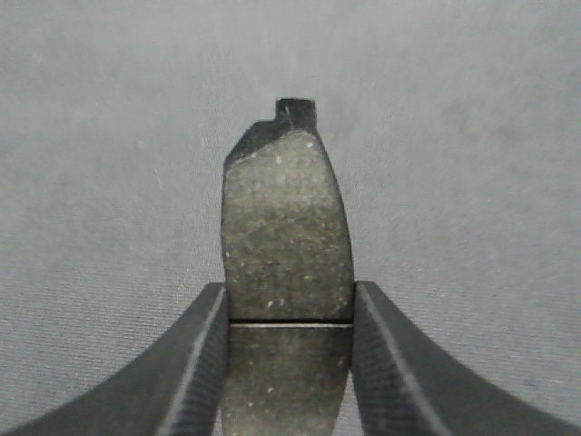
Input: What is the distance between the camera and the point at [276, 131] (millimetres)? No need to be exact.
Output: Maybe 119 mm.
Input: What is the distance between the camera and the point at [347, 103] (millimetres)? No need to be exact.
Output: Maybe 395 mm.
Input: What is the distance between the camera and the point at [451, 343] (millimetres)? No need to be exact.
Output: Maybe 290 mm.
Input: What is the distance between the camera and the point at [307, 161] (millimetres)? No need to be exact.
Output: Maybe 117 mm.
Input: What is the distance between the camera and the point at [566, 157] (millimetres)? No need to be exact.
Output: Maybe 346 mm.
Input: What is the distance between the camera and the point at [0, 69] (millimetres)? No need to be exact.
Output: Maybe 462 mm.
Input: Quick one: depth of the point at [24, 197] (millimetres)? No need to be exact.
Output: 381 mm.
